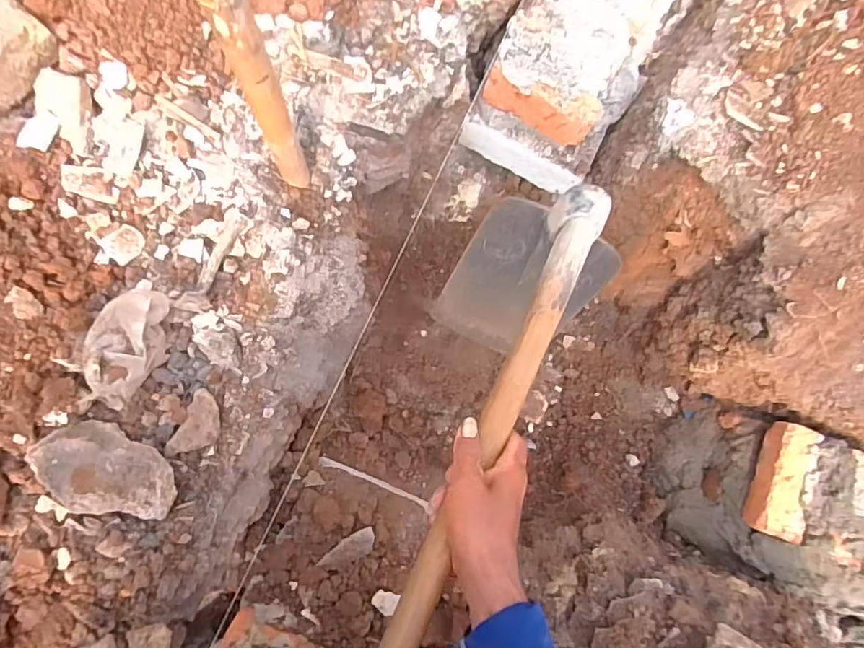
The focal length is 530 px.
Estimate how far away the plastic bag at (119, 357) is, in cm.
56.2
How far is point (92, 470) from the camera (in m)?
0.532
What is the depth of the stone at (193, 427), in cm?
58.8
